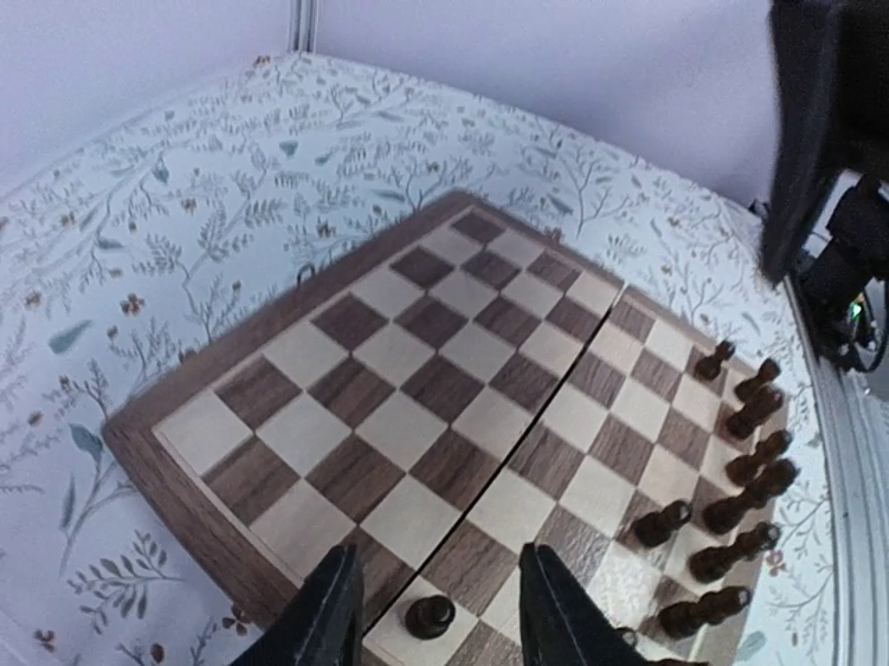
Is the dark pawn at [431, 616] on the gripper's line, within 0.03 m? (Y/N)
N
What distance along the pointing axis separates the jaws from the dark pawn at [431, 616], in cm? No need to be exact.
2
